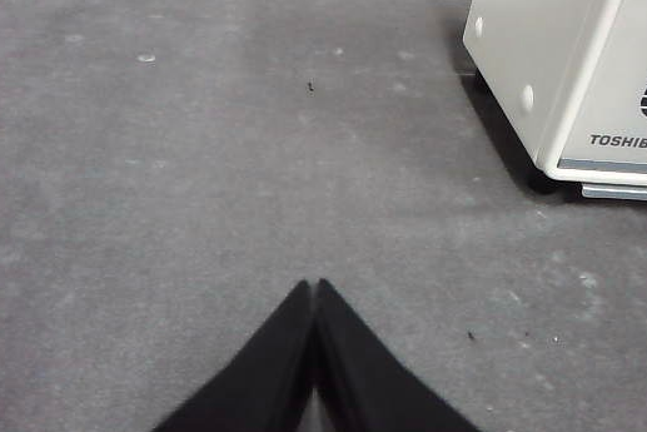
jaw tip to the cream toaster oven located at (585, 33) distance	242 mm.
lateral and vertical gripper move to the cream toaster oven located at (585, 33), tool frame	140 mm to the right, then 28 mm up.
